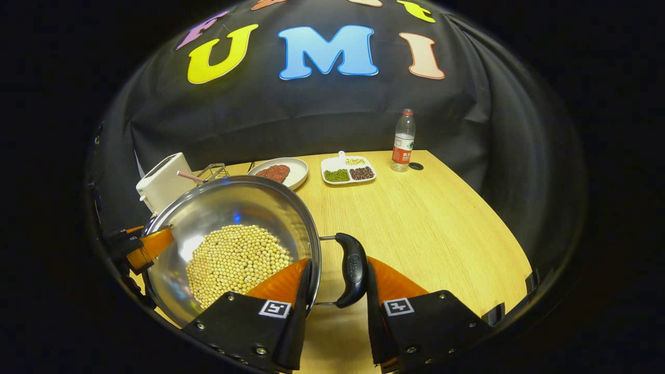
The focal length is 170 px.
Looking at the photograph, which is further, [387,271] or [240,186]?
[240,186]

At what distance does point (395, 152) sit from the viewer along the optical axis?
482mm

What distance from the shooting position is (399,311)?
5.4 cm

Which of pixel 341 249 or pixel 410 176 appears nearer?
pixel 341 249

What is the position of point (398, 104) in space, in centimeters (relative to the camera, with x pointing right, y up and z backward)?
(24.3, 36.9, -51.1)

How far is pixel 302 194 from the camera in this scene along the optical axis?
1.445ft

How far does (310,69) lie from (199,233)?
608 mm

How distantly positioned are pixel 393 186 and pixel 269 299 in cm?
43.4

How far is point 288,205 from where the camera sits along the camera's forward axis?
18.8cm

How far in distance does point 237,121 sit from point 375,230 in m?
0.626

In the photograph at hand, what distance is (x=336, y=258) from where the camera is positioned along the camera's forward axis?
274 mm

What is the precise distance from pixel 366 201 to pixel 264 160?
1.514 ft

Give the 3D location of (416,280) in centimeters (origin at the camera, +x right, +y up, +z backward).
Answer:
(14.1, -17.3, -22.0)

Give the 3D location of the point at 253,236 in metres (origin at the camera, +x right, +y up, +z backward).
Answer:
(-0.114, -0.073, -0.210)

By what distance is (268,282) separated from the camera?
88 mm

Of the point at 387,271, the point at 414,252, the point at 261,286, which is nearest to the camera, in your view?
the point at 261,286

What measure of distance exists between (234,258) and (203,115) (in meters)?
0.665

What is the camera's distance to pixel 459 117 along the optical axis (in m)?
0.509

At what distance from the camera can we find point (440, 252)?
0.257 metres

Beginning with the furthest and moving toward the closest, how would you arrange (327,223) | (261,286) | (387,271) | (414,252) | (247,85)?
(247,85) > (327,223) > (414,252) > (387,271) > (261,286)

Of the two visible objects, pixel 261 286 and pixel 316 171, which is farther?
pixel 316 171

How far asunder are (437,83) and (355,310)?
826 millimetres

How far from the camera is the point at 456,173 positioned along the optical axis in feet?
2.132
